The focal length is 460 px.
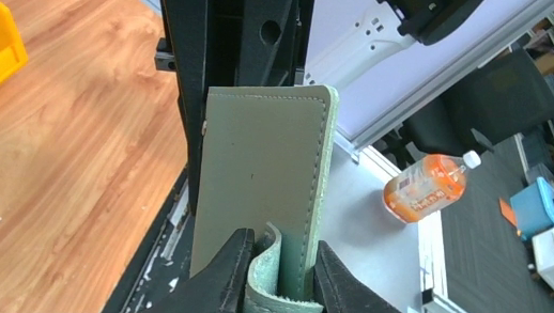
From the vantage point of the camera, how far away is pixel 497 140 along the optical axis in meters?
2.437

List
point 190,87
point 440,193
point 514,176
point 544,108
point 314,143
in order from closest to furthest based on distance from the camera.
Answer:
point 314,143, point 190,87, point 440,193, point 544,108, point 514,176

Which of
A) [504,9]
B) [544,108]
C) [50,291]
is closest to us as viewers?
[50,291]

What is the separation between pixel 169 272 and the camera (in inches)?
22.06

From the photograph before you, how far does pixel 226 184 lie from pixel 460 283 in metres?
2.978

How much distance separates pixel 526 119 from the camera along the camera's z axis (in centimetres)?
243.6

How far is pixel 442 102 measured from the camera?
9.158 ft

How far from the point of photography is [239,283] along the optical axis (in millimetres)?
103

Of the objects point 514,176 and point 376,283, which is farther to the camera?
point 514,176

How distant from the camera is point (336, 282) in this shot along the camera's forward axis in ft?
0.331

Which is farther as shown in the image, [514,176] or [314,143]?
[514,176]

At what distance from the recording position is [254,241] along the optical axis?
13.9 centimetres

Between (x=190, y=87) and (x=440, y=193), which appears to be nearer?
(x=190, y=87)

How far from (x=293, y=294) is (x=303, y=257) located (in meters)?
0.011

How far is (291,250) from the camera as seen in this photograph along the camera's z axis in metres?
0.133

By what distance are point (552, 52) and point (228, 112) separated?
262.07 inches

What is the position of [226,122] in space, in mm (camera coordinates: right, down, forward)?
(-18, -12, 167)

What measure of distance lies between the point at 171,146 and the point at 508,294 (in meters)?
3.225

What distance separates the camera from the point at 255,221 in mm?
148

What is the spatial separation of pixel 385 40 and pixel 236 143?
1.415ft

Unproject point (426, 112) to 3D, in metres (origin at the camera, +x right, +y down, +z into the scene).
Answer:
(0.848, -0.248, 2.623)

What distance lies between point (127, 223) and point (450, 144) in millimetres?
2247

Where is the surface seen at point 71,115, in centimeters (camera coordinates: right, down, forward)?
(-26.3, -5.1, 59.7)
